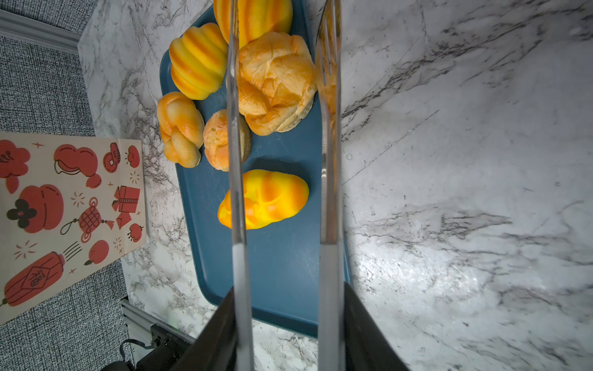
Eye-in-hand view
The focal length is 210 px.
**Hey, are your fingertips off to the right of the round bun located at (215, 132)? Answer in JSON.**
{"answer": true}

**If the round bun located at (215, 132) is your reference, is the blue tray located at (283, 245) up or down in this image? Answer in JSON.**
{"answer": "down"}

